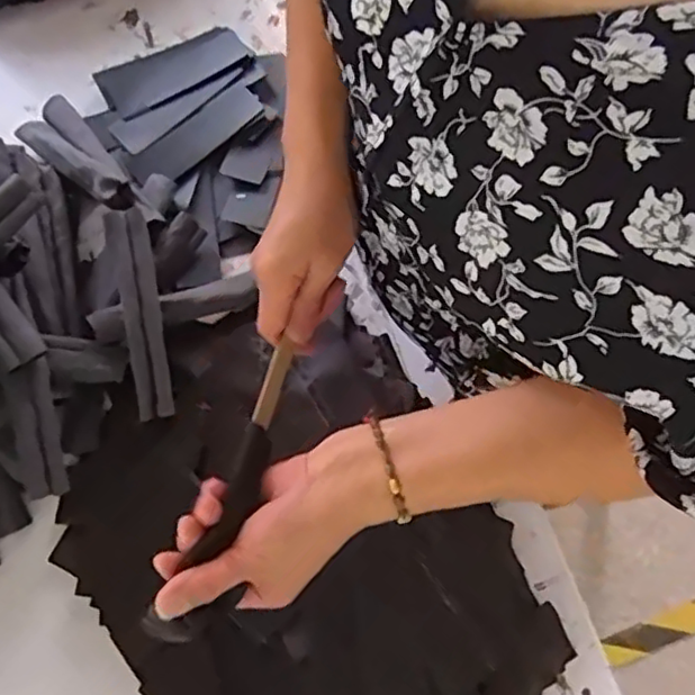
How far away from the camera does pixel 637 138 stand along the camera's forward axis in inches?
9.12

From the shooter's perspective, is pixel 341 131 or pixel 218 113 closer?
pixel 341 131

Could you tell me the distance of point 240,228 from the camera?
2.328 ft

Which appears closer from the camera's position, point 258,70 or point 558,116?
point 558,116

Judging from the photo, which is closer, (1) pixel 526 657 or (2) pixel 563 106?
(2) pixel 563 106

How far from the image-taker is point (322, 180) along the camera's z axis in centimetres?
44.9

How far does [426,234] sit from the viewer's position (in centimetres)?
32.6

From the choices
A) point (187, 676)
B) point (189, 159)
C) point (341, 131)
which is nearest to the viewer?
point (341, 131)

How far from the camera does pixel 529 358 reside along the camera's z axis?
0.32 meters

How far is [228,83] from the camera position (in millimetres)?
745

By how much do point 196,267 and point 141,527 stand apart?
0.26 meters

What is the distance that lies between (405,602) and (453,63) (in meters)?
0.45

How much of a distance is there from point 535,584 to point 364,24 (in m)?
0.50

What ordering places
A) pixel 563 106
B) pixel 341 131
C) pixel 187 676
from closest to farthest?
pixel 563 106 < pixel 341 131 < pixel 187 676

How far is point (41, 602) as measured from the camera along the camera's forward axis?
59.6cm

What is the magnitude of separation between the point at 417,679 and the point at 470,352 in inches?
11.27

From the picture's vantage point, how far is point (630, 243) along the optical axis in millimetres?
248

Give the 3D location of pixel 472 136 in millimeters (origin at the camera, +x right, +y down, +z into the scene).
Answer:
(52, -87, 284)

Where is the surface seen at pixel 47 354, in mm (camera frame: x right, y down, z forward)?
(-252, 6, 580)

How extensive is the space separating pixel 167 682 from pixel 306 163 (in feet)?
1.44

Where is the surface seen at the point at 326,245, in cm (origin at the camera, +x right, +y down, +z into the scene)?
(-1.4, -6.7, 45.3)

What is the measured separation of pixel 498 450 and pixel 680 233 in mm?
200

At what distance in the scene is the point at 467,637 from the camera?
578 mm
